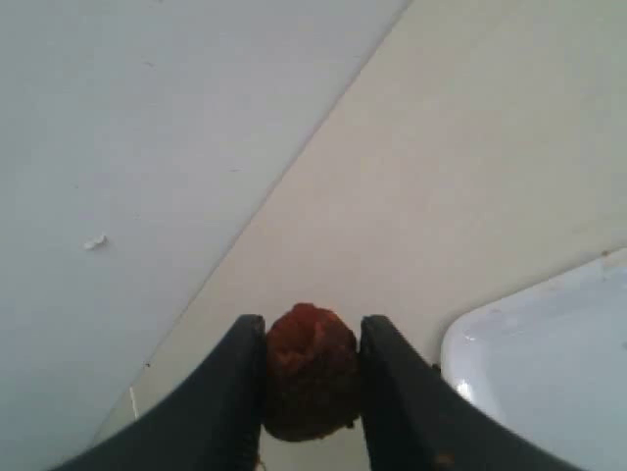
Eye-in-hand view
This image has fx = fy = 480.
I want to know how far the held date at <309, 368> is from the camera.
4.2 inches

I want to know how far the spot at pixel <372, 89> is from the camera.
11.5 inches

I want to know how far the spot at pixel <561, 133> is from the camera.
7.9 inches

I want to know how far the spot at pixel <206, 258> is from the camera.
18.2 inches

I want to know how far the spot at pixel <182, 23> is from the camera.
8.6 inches

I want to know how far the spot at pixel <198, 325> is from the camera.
21.5 inches

